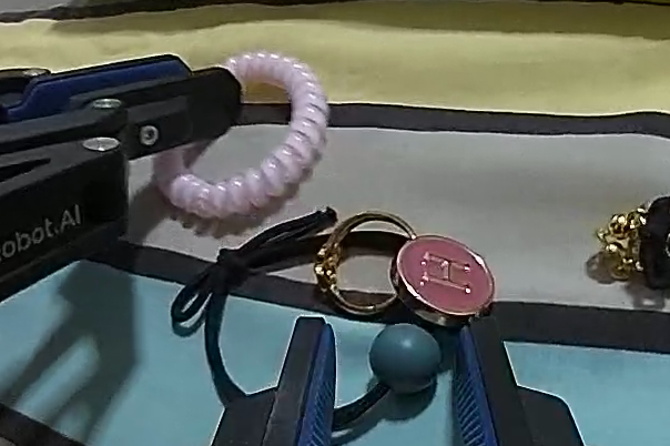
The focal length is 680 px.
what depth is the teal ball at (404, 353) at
Close to 12.0 cm.
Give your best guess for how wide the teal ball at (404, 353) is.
Somewhere near 1.3 cm.
